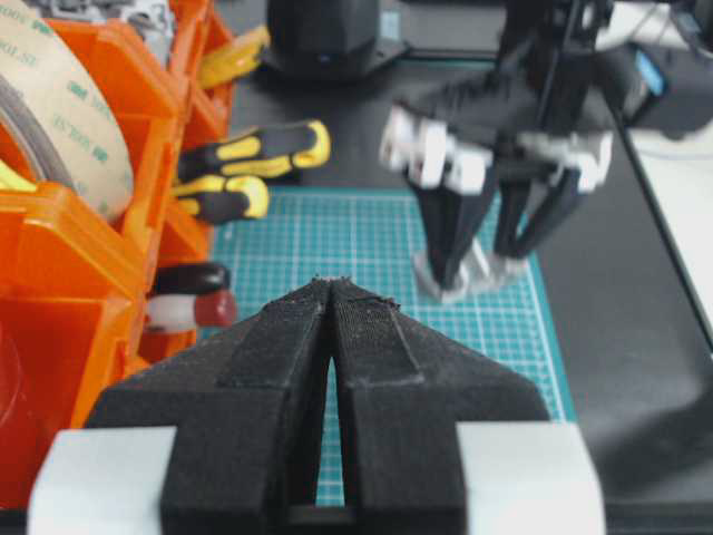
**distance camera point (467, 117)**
Close to 33.8 cm.

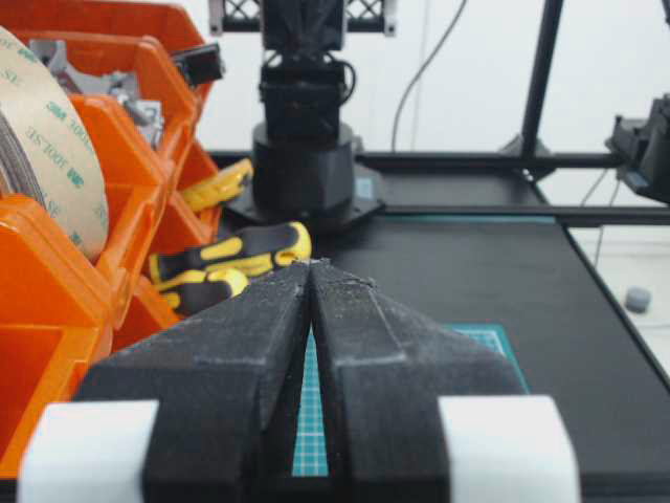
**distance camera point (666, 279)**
Close to 203.8 cm.

